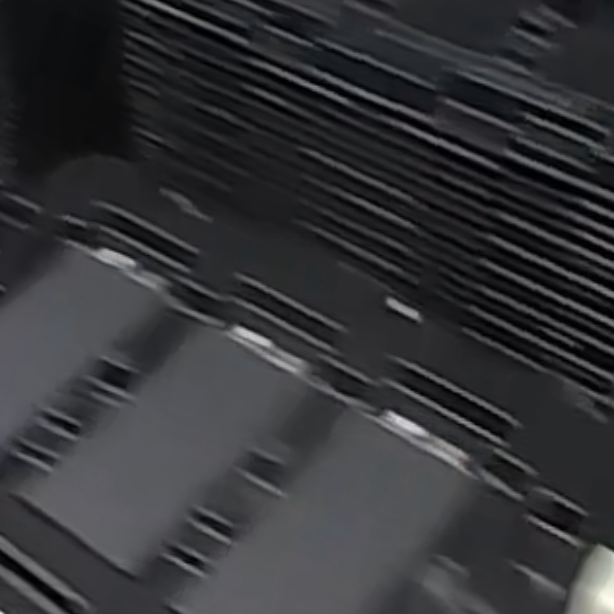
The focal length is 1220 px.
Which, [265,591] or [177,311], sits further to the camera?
[177,311]

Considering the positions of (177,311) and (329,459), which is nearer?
(329,459)

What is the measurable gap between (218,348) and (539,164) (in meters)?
0.112

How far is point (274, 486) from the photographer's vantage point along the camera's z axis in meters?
0.349

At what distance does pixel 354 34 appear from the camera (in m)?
0.400

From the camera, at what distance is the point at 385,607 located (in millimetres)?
324

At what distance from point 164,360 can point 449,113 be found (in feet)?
0.383

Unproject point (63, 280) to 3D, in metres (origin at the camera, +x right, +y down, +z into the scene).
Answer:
(-0.082, -0.009, 0.403)

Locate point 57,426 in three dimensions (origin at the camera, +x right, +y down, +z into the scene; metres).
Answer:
(-0.075, 0.036, 0.362)

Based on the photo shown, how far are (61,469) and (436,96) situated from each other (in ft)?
0.532

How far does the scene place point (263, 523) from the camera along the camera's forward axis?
341 millimetres

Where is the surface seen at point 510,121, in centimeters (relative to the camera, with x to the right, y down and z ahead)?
(6.1, -5.6, 37.8)

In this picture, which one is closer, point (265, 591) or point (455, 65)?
point (265, 591)

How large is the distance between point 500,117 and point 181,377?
12.5 centimetres

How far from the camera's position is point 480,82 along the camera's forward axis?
15.10 inches

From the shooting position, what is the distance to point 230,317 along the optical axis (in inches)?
15.57

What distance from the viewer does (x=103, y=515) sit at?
34.2 centimetres

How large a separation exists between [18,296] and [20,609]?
11.4 cm

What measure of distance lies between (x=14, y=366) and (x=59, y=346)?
0.015 meters

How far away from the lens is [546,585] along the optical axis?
0.335 meters

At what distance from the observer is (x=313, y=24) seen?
0.404 meters
